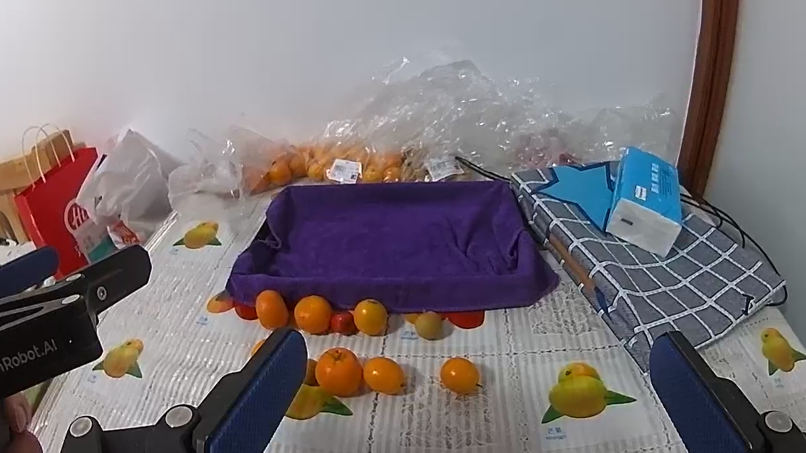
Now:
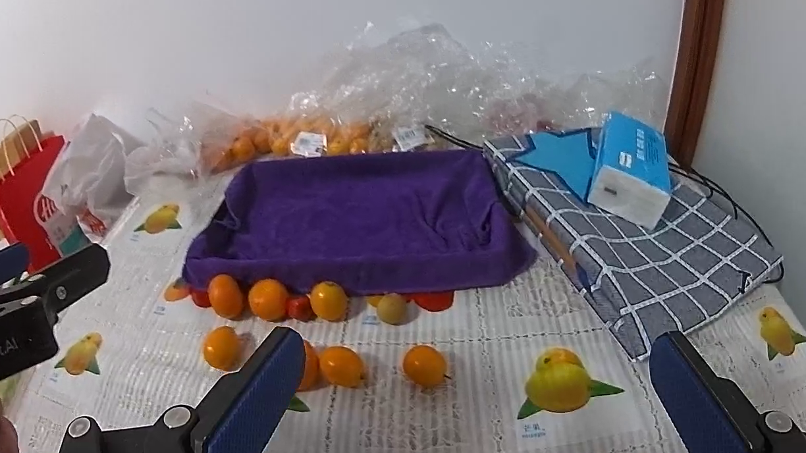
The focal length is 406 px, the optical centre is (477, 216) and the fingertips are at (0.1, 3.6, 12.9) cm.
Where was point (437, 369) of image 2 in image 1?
[471, 379]
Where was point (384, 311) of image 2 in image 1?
[421, 328]
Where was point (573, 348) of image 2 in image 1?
[591, 363]
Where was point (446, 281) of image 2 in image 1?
[477, 301]
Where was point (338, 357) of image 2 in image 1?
[379, 366]
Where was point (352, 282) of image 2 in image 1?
[392, 300]
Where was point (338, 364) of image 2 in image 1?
[380, 373]
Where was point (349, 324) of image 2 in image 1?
[389, 338]
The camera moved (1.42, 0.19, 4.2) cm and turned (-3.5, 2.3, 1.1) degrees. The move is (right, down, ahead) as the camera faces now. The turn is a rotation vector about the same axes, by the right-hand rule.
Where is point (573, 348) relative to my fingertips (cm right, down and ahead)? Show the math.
Same point in image 1: (591, 363)
Lens distortion: too large to triangulate
Depth by eye ~ 33.1 cm
Right of the camera ~ 8.3 cm
Down from the camera ~ 11.4 cm
Offset = (right, down, depth) - fingertips = (8.3, 11.4, 33.1) - (0.1, 3.6, 12.9) = (8.2, 7.8, 20.2) cm
Would closing now pinch that exact spot? no
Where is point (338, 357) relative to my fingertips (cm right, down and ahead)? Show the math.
Same point in image 1: (379, 366)
Lens distortion: too large to triangulate
Depth by eye ~ 28.7 cm
Right of the camera ~ -10.8 cm
Down from the camera ~ 10.9 cm
Offset = (right, down, depth) - fingertips = (-10.8, 10.9, 28.7) - (0.1, 3.6, 12.9) = (-10.9, 7.3, 15.8) cm
Would closing now pinch that exact spot? no
